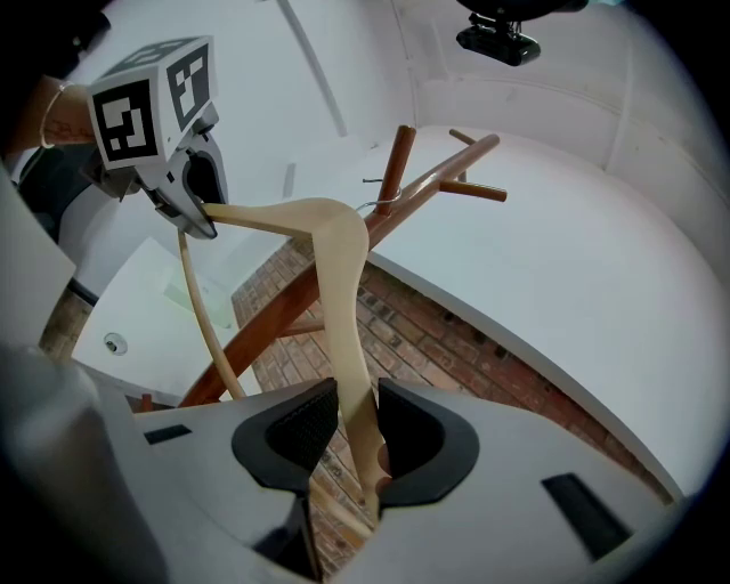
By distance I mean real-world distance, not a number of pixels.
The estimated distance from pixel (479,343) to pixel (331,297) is 509 millimeters.
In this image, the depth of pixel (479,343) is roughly 442 millimeters.
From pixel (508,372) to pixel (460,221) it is 496 millimeters.
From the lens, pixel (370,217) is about 174 millimeters away.
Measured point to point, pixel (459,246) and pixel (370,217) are 417 millimeters apart.
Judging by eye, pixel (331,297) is 115 millimeters from the camera.
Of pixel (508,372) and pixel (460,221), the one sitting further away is pixel (460,221).
